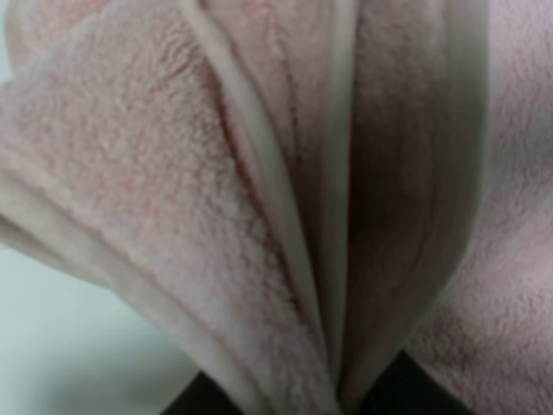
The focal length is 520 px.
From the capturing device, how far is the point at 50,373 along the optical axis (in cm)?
14.4

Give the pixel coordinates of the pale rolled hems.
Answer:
[333,173]

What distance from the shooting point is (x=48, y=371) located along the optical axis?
5.67 inches
